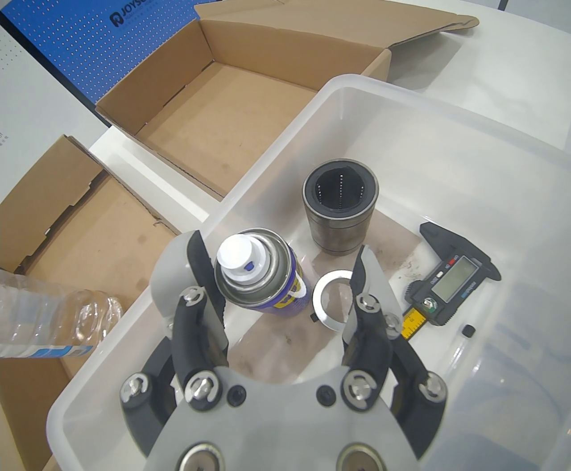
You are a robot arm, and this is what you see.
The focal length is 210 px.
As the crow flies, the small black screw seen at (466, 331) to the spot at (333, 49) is 31 cm.
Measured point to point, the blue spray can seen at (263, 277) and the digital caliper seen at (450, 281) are 15 cm apart.
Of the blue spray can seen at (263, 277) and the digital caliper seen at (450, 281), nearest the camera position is the blue spray can.
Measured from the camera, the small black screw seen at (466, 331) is 15 cm away.
